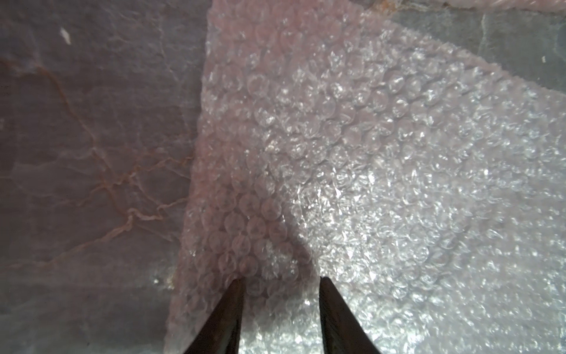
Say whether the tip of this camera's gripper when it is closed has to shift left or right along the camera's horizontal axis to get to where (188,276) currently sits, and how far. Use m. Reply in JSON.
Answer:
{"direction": "left", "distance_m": 0.044}

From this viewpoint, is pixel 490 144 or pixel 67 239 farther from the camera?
pixel 490 144

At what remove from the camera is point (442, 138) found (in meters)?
0.11

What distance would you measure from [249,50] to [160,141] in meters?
0.06

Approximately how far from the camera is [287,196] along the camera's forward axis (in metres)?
0.10

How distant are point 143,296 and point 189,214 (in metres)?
0.04

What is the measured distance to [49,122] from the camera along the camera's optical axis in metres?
0.08

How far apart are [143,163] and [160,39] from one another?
0.165 ft

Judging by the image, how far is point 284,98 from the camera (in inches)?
3.73

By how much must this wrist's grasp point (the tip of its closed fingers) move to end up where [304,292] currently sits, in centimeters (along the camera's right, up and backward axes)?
(1.2, -0.6, -0.7)

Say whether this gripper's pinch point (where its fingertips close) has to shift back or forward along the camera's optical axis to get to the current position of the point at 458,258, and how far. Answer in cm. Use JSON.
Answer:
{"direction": "forward", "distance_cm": 2.2}

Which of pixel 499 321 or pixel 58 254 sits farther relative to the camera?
pixel 499 321

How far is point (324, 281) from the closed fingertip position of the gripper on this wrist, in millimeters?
21

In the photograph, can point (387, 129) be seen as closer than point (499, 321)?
Yes

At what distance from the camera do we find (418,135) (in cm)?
10.7

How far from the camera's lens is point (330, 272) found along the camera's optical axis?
0.10 meters

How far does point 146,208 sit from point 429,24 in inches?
6.48

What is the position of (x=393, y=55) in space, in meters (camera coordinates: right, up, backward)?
(0.057, 0.057, -0.102)

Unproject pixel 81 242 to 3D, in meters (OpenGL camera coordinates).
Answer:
(-0.086, -0.027, -0.085)

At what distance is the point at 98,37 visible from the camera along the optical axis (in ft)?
0.27

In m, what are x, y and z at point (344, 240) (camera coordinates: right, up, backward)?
(0.034, -0.032, -0.105)

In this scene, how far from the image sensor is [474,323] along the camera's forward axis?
0.12m

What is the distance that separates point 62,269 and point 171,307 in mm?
48

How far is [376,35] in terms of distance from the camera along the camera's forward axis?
3.92 inches

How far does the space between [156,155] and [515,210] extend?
203 mm
